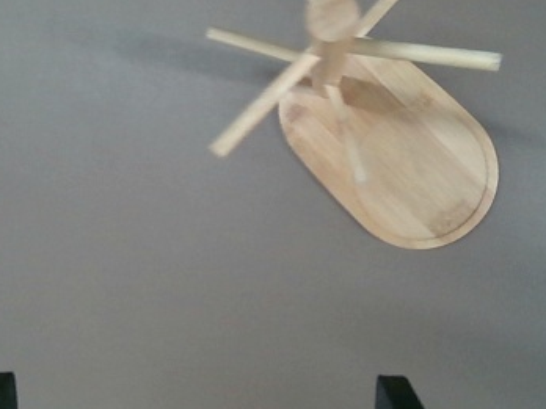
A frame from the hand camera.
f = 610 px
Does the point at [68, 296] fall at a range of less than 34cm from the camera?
No

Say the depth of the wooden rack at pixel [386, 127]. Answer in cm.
56

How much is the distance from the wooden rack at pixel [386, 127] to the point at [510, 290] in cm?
19

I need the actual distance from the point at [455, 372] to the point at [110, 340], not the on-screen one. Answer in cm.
33

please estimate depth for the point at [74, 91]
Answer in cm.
58

